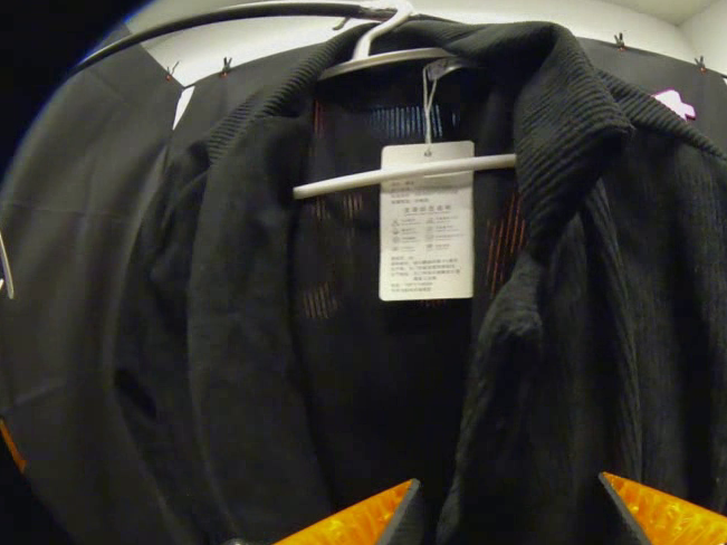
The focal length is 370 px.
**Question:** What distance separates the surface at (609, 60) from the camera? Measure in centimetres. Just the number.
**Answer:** 79.2

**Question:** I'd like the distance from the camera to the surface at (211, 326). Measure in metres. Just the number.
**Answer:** 0.148

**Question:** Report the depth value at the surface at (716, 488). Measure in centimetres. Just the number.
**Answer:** 6.5

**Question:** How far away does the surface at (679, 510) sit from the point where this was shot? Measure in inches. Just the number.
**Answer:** 2.0

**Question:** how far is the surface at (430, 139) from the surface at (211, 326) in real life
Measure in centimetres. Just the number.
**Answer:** 15.2

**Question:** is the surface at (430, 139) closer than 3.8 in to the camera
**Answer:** no

